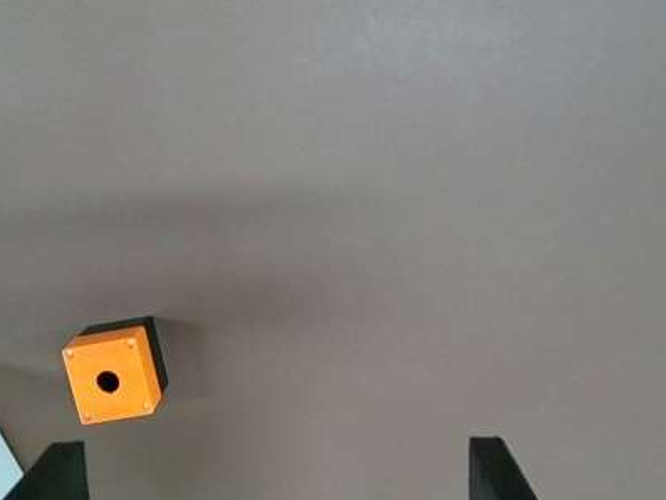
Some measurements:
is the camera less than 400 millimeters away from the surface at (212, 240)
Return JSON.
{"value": false}
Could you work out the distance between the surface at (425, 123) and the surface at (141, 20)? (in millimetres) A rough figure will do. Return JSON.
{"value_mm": 286}
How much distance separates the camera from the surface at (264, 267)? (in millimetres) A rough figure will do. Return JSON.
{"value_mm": 656}
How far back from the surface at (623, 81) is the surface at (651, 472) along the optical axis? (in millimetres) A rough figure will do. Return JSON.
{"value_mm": 100}
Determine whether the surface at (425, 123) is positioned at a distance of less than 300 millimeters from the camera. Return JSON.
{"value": false}
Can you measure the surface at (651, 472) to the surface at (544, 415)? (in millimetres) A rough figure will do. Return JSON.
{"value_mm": 137}
